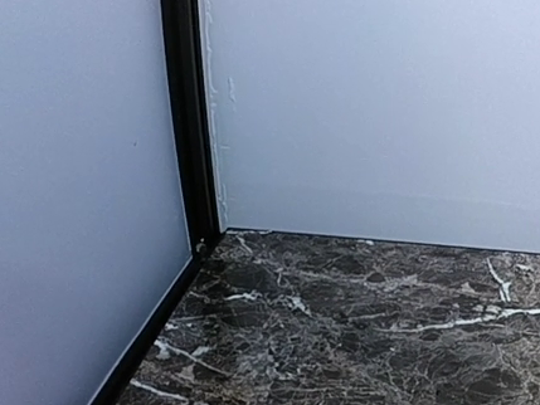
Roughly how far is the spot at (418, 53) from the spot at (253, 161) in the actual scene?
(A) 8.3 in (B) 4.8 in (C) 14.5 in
A
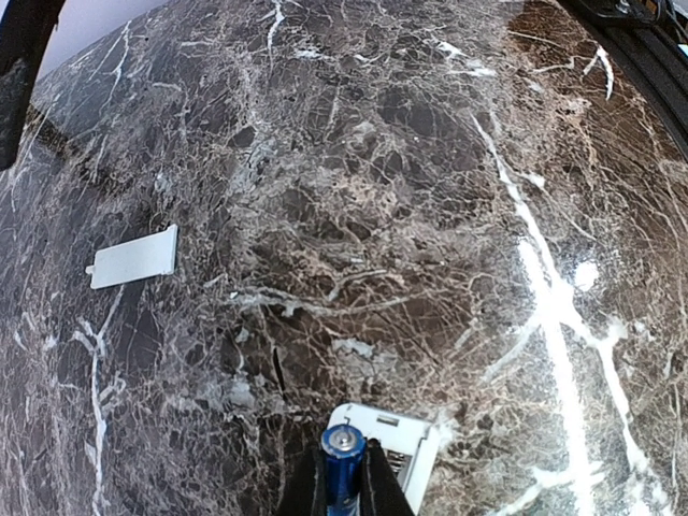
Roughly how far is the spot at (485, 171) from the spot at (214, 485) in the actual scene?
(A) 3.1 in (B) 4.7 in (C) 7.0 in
C
